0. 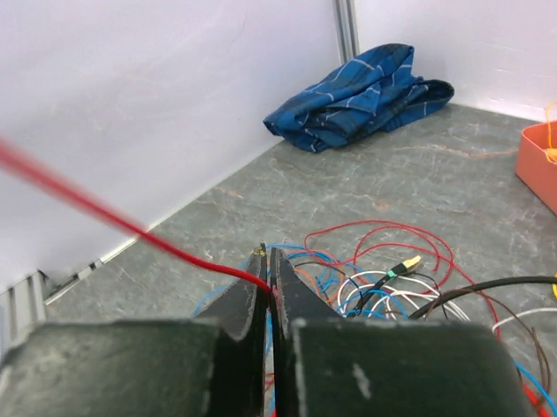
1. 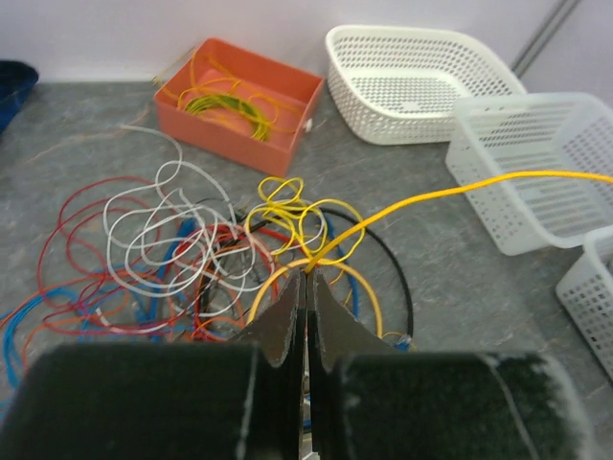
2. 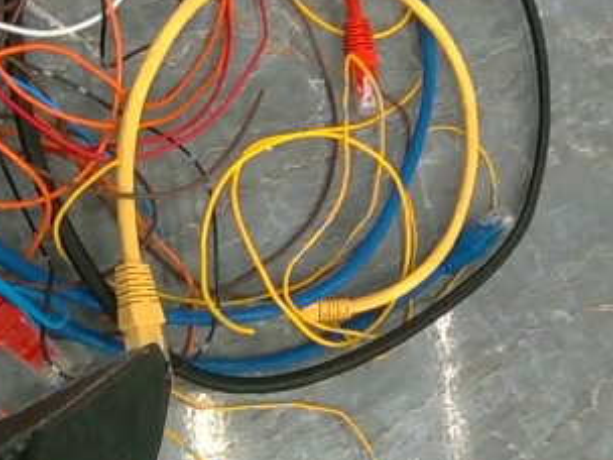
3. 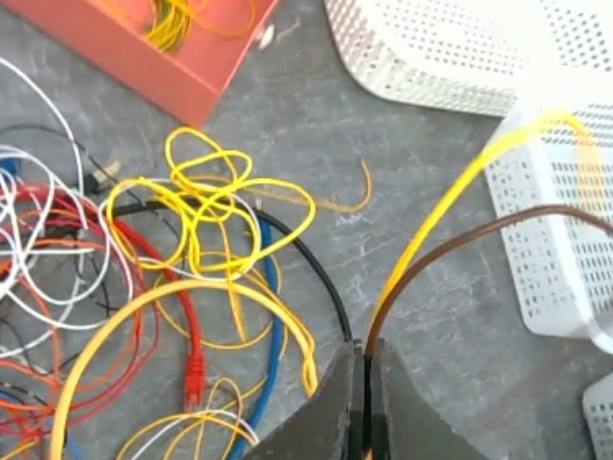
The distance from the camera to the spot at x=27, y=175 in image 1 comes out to 45.7 cm.
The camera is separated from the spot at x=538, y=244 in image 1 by 47.7 cm.
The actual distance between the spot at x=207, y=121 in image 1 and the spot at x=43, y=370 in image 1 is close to 49.6 cm.
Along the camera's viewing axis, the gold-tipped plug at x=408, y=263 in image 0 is 37.1 cm out.
